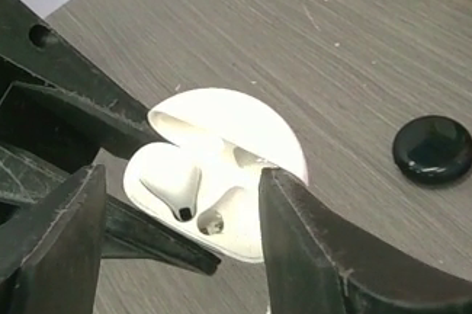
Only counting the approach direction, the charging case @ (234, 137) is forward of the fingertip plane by 7 millimetres.
